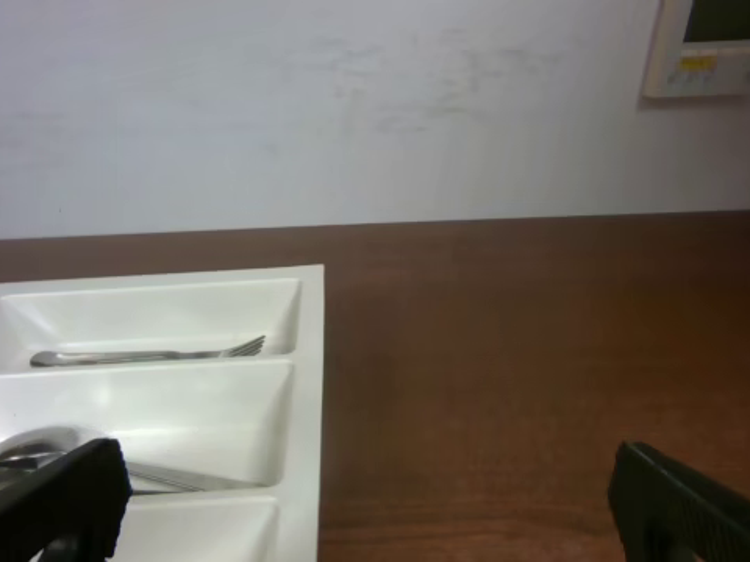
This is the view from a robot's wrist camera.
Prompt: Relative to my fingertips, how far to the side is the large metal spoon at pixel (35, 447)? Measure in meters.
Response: left by 0.204 meters

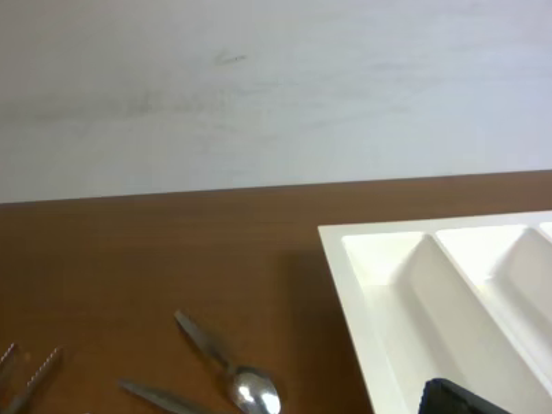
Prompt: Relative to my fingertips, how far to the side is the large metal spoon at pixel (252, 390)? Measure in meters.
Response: right by 0.027 meters

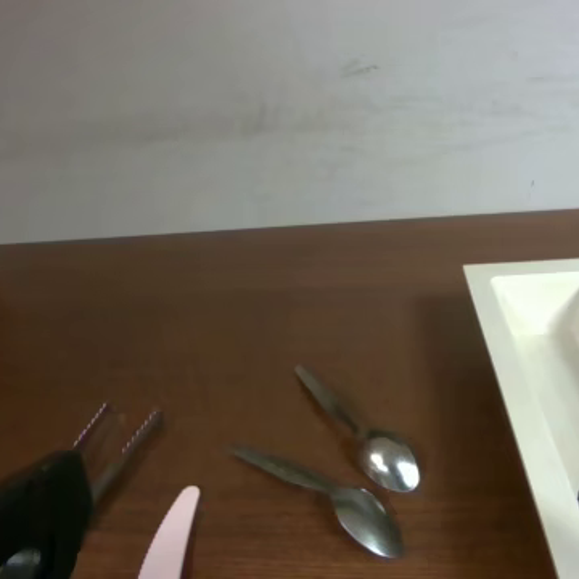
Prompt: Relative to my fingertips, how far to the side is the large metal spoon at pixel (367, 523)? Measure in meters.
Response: right by 0.015 meters

